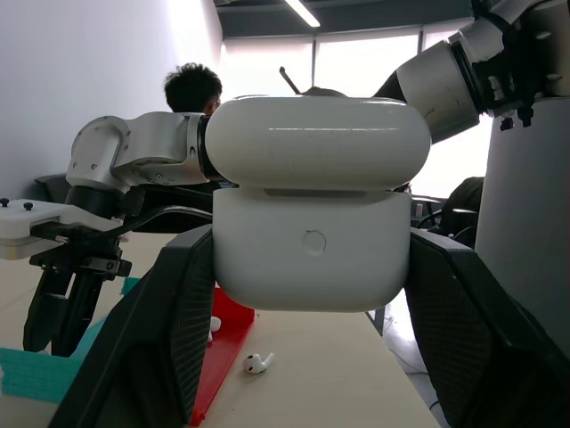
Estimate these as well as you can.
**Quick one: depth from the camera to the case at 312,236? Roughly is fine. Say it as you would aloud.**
Eighty-six millimetres

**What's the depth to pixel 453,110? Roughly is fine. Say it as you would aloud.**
Two hundred sixty-eight millimetres

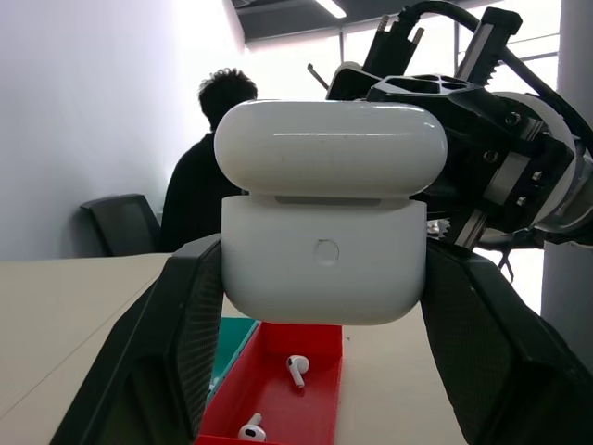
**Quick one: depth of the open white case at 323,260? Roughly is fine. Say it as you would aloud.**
Eighty-five millimetres

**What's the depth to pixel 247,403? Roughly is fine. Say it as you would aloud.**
Three hundred one millimetres

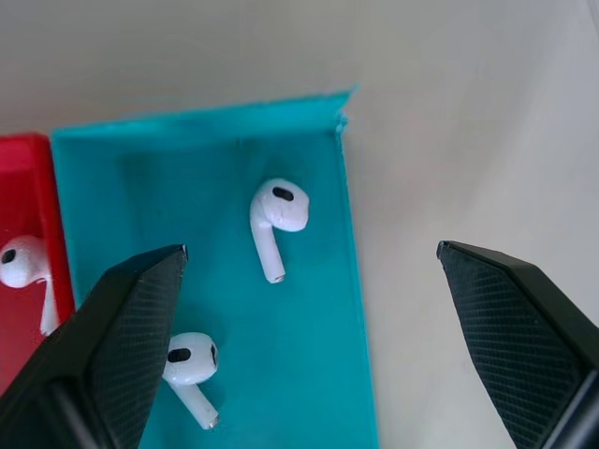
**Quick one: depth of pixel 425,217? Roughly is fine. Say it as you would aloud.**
One hundred forty-eight millimetres

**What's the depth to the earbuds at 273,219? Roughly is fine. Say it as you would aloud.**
One hundred thirty-two millimetres

